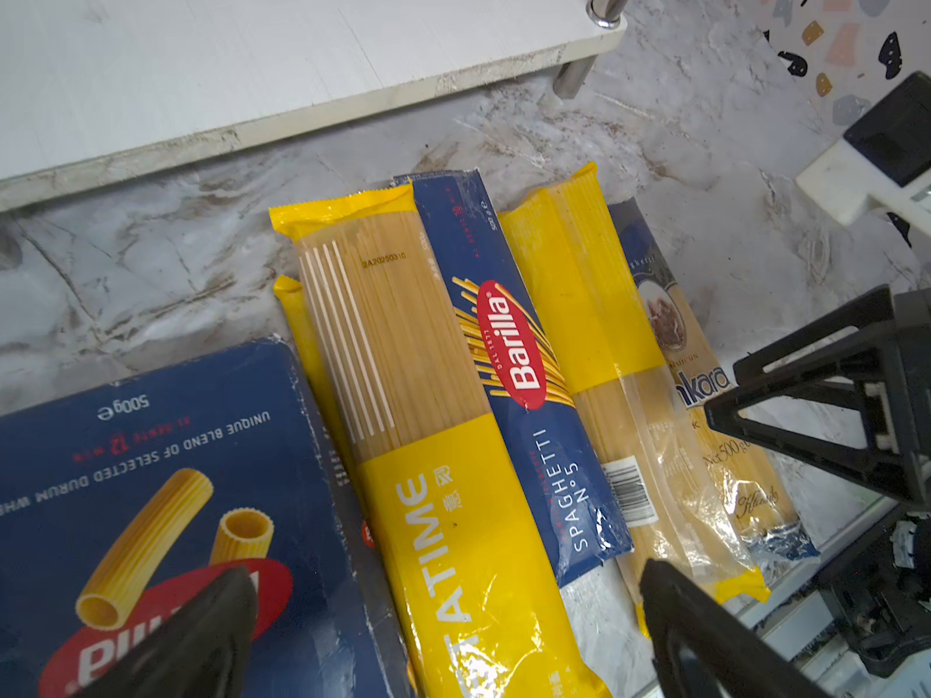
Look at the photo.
> What's the left-right separation from the fingertips to the wide Barilla box at 567,490?
Right: 69 millimetres.
> What is the forward (approach-axis) distance from the jaw tips to the wide Barilla box at 567,490?
112 millimetres.
